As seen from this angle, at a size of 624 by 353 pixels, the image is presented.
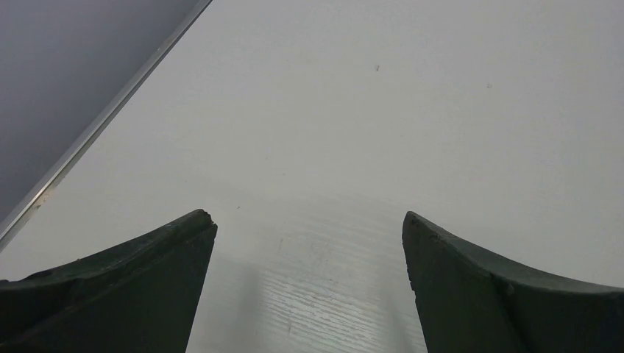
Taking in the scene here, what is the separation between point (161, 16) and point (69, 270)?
1.169ft

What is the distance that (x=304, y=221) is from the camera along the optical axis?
0.721 ft

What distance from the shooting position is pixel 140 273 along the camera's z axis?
0.086 m

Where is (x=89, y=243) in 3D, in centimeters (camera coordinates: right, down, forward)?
(-15.8, 4.4, 21.9)

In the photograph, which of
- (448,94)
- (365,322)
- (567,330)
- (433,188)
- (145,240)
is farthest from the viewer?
(448,94)

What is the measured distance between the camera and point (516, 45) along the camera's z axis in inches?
11.63

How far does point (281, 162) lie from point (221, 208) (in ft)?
0.183

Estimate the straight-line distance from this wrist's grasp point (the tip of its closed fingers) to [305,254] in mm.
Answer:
67

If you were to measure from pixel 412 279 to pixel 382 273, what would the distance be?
66 millimetres

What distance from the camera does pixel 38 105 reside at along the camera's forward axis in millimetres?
275

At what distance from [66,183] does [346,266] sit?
0.224 metres

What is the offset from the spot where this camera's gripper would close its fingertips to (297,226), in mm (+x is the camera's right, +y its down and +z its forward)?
(-8, 15, 69)

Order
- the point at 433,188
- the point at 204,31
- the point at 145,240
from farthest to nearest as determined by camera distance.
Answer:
the point at 204,31 → the point at 433,188 → the point at 145,240

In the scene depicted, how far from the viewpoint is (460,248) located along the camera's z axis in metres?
0.099

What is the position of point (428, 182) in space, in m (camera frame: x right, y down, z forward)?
(0.081, 0.001, 0.229)

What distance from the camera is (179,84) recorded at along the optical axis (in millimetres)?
293

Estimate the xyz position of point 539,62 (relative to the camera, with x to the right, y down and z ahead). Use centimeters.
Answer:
(19.9, -10.5, 28.3)

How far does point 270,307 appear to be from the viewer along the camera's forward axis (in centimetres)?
19.3

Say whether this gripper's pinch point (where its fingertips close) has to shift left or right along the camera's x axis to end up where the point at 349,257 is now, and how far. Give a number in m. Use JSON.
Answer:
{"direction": "right", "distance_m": 0.026}

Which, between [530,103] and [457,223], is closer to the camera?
[457,223]

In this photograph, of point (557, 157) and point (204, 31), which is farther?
point (204, 31)

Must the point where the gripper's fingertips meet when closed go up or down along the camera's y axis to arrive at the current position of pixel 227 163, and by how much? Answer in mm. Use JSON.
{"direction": "up", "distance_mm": 29}

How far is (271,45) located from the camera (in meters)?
0.314

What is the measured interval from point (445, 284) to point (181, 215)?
0.186m

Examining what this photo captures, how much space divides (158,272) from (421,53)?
289 millimetres

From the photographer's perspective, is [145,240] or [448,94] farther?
[448,94]

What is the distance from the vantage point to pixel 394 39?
309 mm
